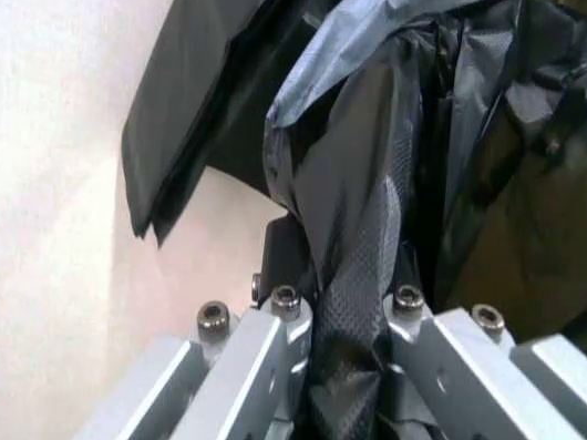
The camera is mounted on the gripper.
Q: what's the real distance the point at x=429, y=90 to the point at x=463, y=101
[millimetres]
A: 13 mm
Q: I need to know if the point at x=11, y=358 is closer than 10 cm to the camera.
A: no
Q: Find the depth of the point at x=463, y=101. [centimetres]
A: 12.7 cm
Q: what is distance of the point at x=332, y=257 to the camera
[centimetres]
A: 10.2 cm
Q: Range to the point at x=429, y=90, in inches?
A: 5.0 in
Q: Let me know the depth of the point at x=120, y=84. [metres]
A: 0.250 m
